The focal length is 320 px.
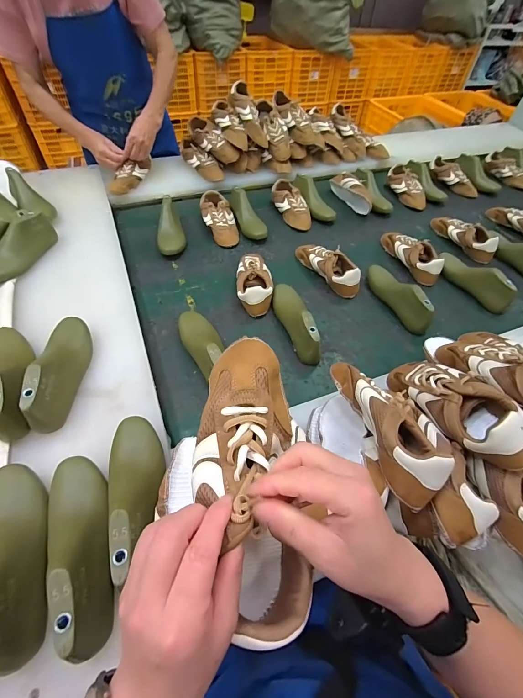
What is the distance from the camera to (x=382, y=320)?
78.3 centimetres

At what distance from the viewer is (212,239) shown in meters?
0.95

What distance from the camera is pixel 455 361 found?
493 mm

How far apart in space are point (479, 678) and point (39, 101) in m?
1.50

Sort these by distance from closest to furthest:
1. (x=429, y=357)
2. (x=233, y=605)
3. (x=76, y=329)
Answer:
1. (x=233, y=605)
2. (x=429, y=357)
3. (x=76, y=329)

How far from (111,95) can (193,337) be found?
34.83 inches

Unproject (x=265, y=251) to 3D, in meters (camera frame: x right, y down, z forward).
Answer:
(0.012, -0.281, 0.920)

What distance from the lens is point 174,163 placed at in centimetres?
110.3

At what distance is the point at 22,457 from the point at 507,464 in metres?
0.68

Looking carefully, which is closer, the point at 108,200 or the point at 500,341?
the point at 500,341

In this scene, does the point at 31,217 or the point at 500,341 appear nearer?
the point at 500,341

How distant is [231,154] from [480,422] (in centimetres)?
105.5

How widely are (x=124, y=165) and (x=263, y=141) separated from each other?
1.518ft

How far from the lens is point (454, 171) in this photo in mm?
1208

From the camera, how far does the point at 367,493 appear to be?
196 mm

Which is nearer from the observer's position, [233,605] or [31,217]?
[233,605]

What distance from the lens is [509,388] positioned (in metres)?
0.41

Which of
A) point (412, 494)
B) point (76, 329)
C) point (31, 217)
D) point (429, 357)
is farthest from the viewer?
point (31, 217)

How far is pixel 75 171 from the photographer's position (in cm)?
107.2

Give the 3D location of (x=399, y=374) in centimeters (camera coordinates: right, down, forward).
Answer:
(23.0, 4.2, 53.3)

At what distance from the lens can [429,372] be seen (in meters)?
0.48

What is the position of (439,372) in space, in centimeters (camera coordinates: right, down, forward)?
(26.5, 3.4, 47.7)

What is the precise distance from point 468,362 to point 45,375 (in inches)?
25.61
